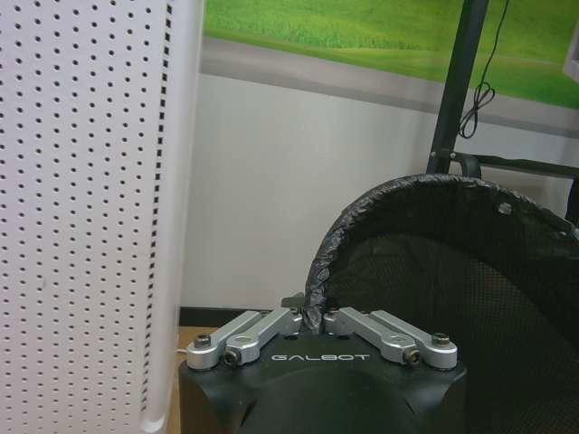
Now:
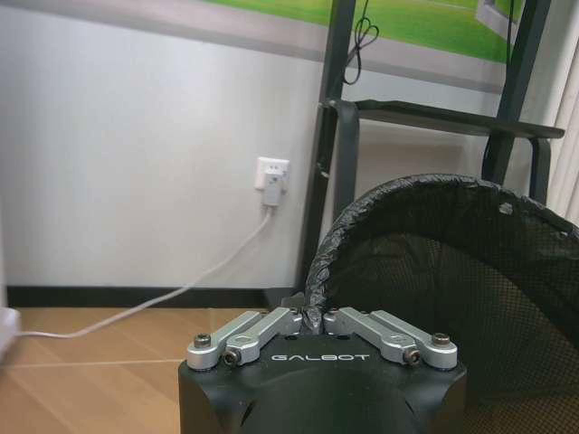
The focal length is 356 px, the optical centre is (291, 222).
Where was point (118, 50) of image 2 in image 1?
[256, 102]
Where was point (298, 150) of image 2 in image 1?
hidden
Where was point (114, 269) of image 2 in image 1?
[232, 295]
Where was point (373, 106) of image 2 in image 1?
[497, 161]
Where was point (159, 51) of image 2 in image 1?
[290, 104]
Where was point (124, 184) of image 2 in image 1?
[249, 219]
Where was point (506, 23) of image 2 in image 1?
out of view
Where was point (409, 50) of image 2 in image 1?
[502, 101]
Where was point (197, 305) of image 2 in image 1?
hidden
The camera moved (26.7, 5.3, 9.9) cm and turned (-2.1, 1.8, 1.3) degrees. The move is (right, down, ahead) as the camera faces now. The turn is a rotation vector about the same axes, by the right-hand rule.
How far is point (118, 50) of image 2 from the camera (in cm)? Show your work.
In image 1: (256, 102)
Lens distortion: small
Without the rotation = (256, 102) rotated by (2.1, -1.8, -1.3) degrees = (241, 88)
Shift in x = 241 − 118 = 123 px
Pixels from centre = 241 − 291 = -50 px
Depth = (focal length × move right − pixels from centre × move ahead) ÷ shift = (356 × 26.7 − (-50) × 9.9) ÷ 123 = (9505.2 − (-495)) ÷ 123 = 10000.2 ÷ 123 = 81.3 cm
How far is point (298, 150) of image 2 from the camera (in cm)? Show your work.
In image 1: hidden, so can't triangulate
Depth by eye ≈ 95.6 cm
